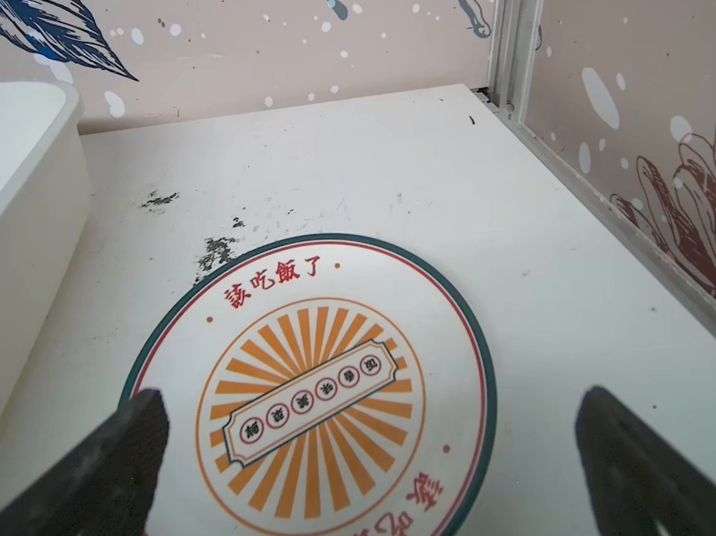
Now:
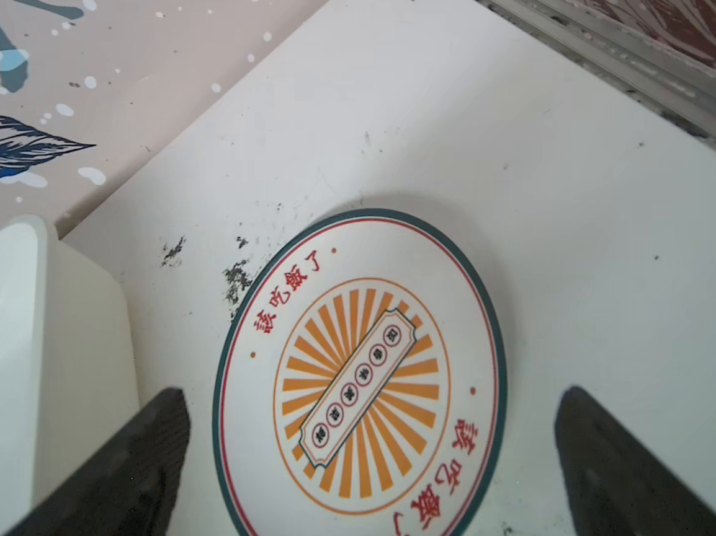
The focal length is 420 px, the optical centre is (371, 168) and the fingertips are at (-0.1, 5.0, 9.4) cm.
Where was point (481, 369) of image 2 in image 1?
[463, 431]
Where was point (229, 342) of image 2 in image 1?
[187, 299]
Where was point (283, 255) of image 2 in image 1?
[284, 245]
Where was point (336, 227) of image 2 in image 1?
[350, 246]
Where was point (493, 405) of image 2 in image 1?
[469, 470]
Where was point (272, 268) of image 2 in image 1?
[267, 251]
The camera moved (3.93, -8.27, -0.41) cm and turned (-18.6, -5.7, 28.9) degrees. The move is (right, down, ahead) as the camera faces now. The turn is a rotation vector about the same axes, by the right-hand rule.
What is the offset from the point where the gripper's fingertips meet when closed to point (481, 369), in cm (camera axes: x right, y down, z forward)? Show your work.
In image 1: (463, 431)
Lens distortion: small
Without the rotation = (463, 431) rotated by (18.6, 5.7, -28.9) degrees = (570, 202)
Parallax in y = 202 - 369 = -167 px
Pixels from centre = 202 - 168 = 34 px
Depth = (focal length · move down - pixels from centre · move ahead) / parallax = (420 · (-8.27) - 34 · (-0.41)) / (-167) = (-3473.4 - (-13.94)) / (-167) = -3459.46 / (-167) = 20.7 cm
Right of the camera ≈ 5.4 cm
Down from the camera ≈ 9.3 cm
Offset = (right, down, depth) - fingertips = (5.4, 9.3, 20.7) - (-0.1, 5.0, 9.4) = (5.5, 4.3, 11.3) cm
Between the fingers? no
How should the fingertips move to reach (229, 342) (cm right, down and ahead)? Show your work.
In image 1: (187, 299)
Lens distortion: small
Without the rotation = (187, 299) rotated by (18.6, 5.7, -28.9) degrees = (289, 217)
Parallax in y = 217 - 342 = -125 px
Pixels from centre = 217 - 168 = 49 px
Depth = (focal length · move down - pixels from centre · move ahead) / parallax = (420 · (-8.27) - 49 · (-0.41)) / (-125) = (-3473.4 - (-20.09)) / (-125) = -3453.31 / (-125) = 27.6 cm
Right of the camera ≈ -9.4 cm
Down from the camera ≈ 10.7 cm
Offset = (right, down, depth) - fingertips = (-9.4, 10.7, 27.6) - (-0.1, 5.0, 9.4) = (-9.3, 5.7, 18.2) cm
Between the fingers? no
